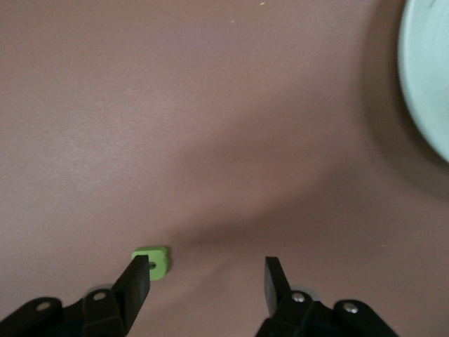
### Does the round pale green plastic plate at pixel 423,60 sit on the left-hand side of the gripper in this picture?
no

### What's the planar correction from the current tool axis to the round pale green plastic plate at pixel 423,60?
right 147mm / up 132mm

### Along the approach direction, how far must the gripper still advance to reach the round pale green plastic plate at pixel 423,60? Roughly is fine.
36mm

